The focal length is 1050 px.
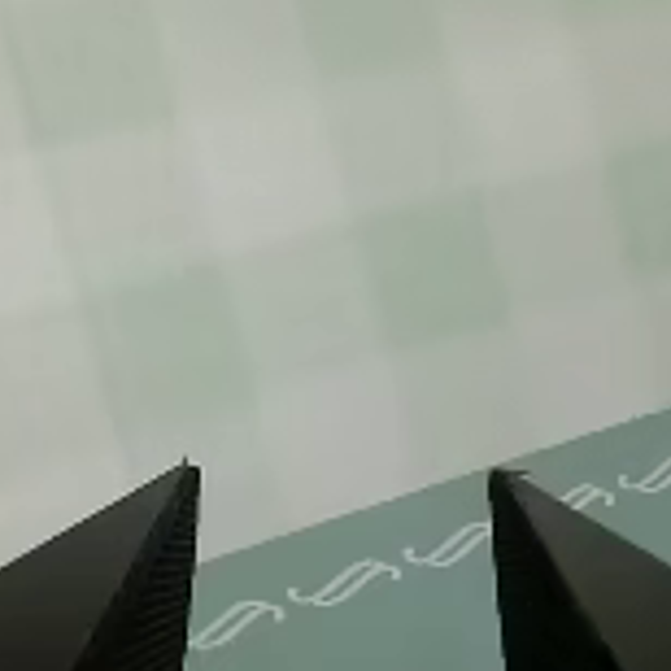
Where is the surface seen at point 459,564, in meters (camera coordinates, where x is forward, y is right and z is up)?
(0.307, 0.037, -0.068)

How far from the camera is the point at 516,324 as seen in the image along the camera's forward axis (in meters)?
0.310

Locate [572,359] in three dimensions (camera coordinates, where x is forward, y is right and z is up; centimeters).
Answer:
(31.4, 7.2, -0.7)

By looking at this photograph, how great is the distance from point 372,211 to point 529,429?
8.0cm

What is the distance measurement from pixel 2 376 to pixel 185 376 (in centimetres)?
4.8

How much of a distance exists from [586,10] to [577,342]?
0.100 meters

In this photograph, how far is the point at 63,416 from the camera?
0.283m

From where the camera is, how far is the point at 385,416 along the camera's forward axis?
30.2 cm

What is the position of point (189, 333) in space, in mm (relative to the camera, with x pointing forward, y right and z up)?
(290, -40, 1)

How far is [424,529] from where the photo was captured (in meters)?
0.305

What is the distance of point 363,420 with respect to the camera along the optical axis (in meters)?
0.301

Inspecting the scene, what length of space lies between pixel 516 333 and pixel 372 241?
51mm

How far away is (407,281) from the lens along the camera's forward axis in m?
0.303

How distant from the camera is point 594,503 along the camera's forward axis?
316 millimetres

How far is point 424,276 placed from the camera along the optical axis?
0.304 m

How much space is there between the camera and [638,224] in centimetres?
31.8

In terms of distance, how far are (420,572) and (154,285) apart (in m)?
0.113

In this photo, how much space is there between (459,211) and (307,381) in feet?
0.220
